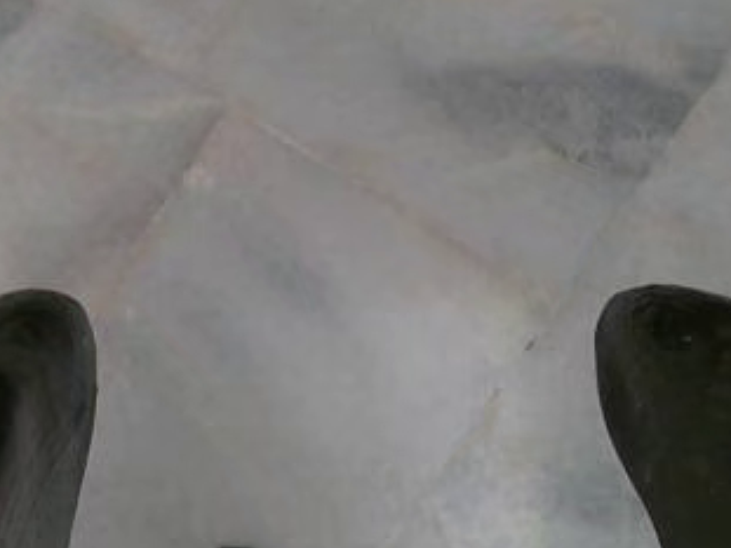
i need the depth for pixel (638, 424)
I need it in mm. Pixel (638, 424) sits about 97 mm away.
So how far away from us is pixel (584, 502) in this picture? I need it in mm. That's 659 mm.
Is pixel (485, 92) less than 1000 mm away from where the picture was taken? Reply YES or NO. YES
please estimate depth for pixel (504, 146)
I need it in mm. 709 mm from the camera.
